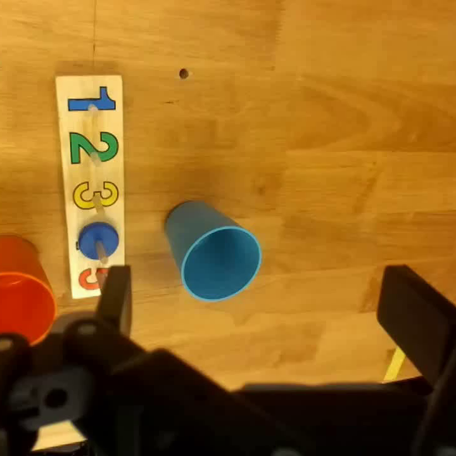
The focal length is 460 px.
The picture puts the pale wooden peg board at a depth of 15.8 inches.
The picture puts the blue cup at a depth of 18.2 inches.
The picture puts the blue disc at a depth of 17.1 inches.
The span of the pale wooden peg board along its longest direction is 8.4 inches.
